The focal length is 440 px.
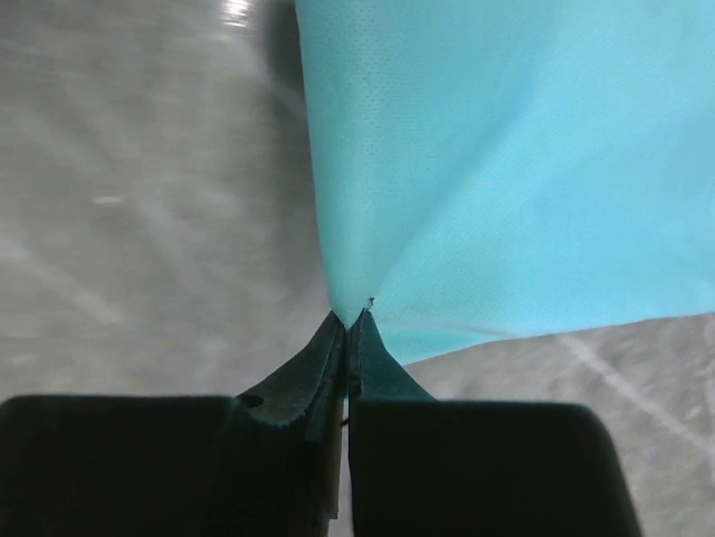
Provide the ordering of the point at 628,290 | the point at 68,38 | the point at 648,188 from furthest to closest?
the point at 628,290 > the point at 648,188 > the point at 68,38

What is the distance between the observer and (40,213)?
18.4 centimetres

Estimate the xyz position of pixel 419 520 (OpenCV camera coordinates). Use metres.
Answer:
(0.004, 0.017, 0.029)

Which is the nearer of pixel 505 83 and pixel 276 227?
pixel 505 83

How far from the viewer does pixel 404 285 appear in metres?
0.191

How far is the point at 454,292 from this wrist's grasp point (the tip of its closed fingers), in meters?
0.065

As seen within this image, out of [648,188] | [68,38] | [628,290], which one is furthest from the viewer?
[628,290]

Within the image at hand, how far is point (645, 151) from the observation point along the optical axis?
0.184 m

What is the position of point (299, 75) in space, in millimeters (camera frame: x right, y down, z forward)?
(-27, -77, 177)

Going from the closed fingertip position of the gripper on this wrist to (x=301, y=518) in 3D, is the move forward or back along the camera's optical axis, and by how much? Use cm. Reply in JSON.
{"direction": "back", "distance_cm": 8.6}

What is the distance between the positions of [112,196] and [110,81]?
0.046m

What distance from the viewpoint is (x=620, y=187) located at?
19.0 centimetres

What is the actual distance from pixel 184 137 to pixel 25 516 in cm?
17.4

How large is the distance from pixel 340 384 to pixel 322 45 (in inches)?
5.01

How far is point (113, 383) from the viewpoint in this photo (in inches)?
8.23

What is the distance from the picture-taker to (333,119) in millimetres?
166

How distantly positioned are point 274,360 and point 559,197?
15.0 centimetres

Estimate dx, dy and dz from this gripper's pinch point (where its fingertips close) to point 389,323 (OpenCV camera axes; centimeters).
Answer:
(1.5, 0.7, 4.2)

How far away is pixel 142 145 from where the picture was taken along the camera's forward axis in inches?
7.07

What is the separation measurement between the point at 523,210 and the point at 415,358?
3.32 inches

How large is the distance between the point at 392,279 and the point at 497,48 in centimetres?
9.9

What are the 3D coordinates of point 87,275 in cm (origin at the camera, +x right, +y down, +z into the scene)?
(-12.3, 0.4, 19.3)

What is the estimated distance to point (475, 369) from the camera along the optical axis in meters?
0.223

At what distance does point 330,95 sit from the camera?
0.164 metres

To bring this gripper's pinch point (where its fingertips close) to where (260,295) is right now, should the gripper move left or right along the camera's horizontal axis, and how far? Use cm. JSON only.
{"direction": "left", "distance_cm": 4.3}

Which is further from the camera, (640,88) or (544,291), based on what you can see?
(544,291)

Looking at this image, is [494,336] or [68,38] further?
[494,336]
